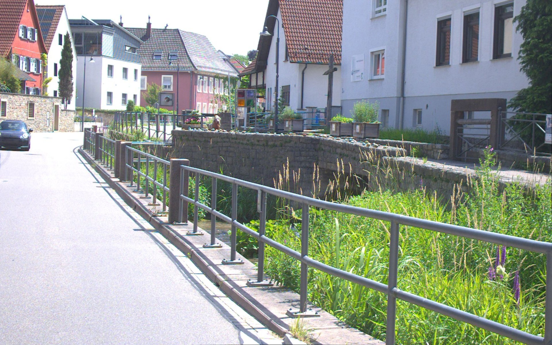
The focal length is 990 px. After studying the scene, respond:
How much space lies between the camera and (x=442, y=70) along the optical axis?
37.1 meters

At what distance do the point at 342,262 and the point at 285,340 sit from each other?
1.54 metres

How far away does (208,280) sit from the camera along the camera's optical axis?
1105cm

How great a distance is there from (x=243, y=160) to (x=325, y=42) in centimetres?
3021

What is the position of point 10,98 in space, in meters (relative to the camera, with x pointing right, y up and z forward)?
(-18.67, 5.00, 69.82)

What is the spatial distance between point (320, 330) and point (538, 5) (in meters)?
21.8

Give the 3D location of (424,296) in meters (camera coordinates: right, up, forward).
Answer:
(1.12, -0.95, 7.37)

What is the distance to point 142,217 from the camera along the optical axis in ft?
63.0

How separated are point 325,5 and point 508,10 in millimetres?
26065

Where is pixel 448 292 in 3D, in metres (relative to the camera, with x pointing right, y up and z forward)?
(1.34, -0.95, 7.61)

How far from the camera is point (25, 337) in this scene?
25.4 ft

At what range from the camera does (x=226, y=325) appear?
827 centimetres

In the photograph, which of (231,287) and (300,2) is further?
(300,2)

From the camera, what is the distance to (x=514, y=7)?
113ft

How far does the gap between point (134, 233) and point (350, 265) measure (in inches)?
307

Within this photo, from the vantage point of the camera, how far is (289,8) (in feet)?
196

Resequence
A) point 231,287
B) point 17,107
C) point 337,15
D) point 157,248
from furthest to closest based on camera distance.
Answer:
1. point 17,107
2. point 337,15
3. point 157,248
4. point 231,287

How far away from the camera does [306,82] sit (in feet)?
179

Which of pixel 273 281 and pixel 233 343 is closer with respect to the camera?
pixel 233 343

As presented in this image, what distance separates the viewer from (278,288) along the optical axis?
9911 millimetres

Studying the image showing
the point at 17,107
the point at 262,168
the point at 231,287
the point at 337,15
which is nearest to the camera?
the point at 231,287

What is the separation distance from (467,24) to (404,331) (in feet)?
95.0

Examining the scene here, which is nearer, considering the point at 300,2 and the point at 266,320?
the point at 266,320
